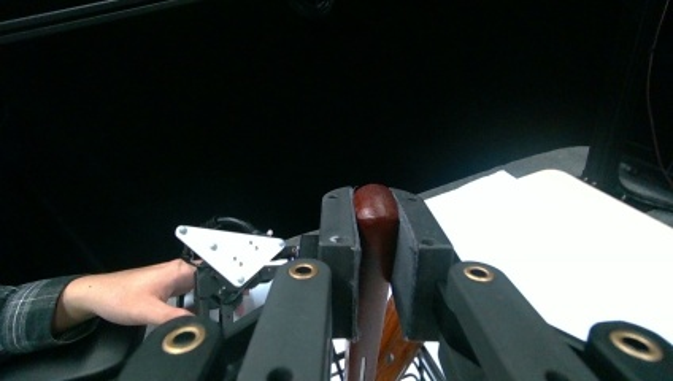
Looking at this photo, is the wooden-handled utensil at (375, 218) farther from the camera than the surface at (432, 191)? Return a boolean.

False

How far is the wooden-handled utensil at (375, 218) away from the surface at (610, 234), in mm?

473

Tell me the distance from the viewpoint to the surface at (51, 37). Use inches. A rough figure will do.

29

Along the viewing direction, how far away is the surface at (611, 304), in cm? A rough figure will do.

33

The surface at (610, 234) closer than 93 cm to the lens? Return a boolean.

True

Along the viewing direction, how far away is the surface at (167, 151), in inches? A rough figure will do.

37

